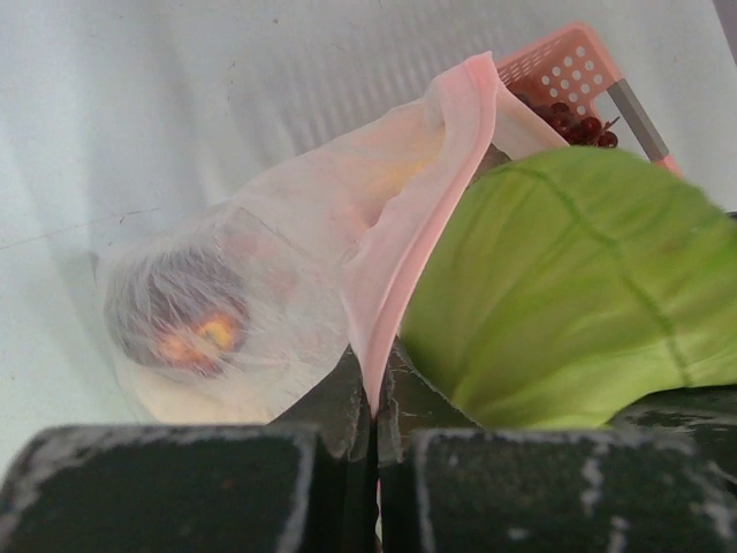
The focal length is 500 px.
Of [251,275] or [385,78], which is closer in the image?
[251,275]

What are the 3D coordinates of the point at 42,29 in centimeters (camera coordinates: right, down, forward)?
(-24.0, -18.1, 36.7)

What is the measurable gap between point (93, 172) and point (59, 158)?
0.024 metres

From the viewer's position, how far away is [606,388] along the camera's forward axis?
11.0cm

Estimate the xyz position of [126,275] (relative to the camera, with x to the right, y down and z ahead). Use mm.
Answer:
(-169, 0, 350)

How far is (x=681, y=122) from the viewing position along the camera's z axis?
0.565 m

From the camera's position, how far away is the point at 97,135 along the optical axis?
367 mm

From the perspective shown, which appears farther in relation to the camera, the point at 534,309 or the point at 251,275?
the point at 251,275

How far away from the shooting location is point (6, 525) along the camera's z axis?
0.102 ft

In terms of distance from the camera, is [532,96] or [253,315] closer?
[253,315]

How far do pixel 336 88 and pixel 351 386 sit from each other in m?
0.384

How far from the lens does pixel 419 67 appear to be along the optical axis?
464 millimetres

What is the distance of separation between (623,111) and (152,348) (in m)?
0.439

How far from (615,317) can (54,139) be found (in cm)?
38.8

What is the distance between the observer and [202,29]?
1.328 ft

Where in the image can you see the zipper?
[441, 207]

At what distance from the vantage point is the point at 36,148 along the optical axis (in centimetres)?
35.3

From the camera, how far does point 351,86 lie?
0.438 meters
